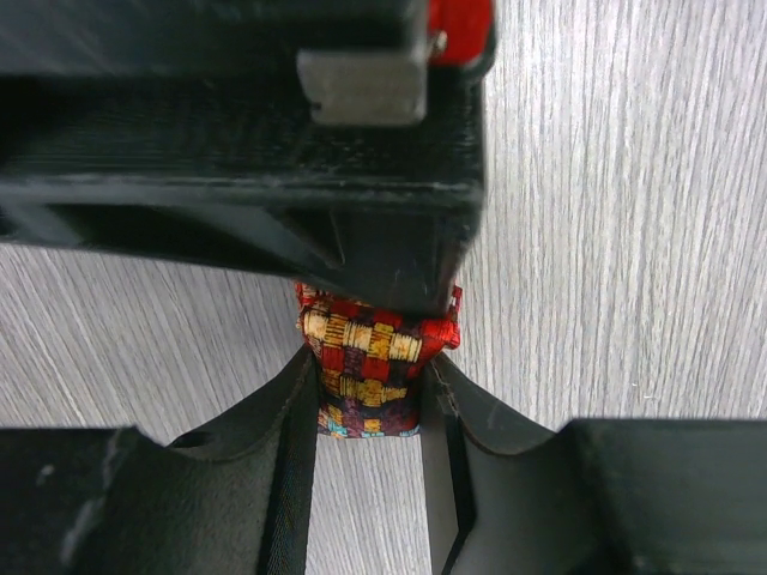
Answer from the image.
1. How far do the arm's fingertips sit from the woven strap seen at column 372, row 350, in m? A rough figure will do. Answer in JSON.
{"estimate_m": 0.03}
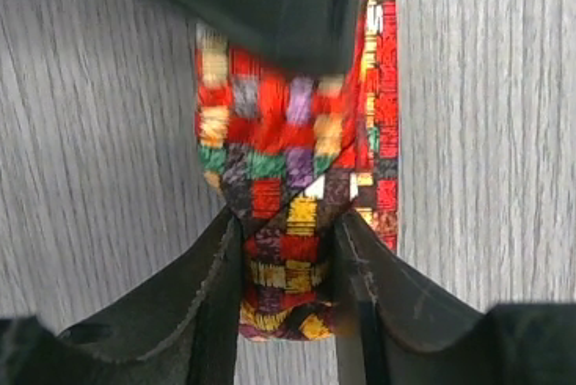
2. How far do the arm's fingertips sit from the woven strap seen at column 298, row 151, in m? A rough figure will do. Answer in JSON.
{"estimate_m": 0.03}
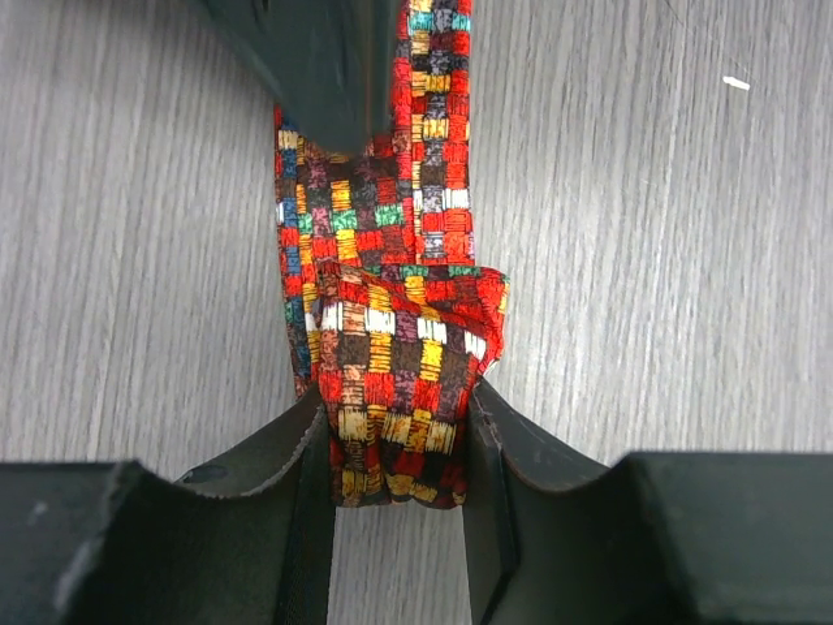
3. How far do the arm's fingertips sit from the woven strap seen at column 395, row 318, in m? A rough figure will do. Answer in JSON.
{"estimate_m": 0.04}
